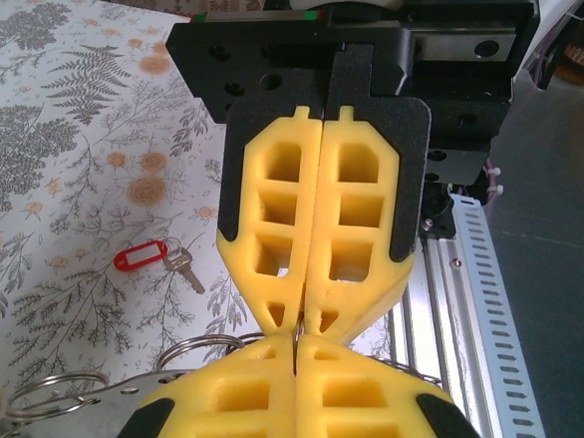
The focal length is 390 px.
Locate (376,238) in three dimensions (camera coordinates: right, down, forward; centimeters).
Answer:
(2.0, 0.5, 9.3)

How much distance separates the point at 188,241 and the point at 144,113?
192 mm

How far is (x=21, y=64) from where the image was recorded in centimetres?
47.9

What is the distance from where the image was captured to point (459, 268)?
0.42 metres

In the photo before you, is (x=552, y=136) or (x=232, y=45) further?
(x=552, y=136)

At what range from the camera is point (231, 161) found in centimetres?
10.2

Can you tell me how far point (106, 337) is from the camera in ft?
1.04

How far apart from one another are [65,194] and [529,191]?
1.803 feet

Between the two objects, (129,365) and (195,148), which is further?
(195,148)

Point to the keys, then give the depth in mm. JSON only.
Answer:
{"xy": [149, 258], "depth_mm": 361}

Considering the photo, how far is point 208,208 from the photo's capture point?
1.330ft

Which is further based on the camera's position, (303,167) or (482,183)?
(482,183)

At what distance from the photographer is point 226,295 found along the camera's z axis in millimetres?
355

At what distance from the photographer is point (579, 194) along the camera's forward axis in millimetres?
514

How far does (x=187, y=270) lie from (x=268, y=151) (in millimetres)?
285

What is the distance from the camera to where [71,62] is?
1.631 feet

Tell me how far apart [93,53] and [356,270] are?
55.2cm

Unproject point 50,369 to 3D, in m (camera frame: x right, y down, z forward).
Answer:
(-0.187, 0.116, 0.297)

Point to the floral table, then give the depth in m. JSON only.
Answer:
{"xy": [55, 171], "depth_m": 0.399}
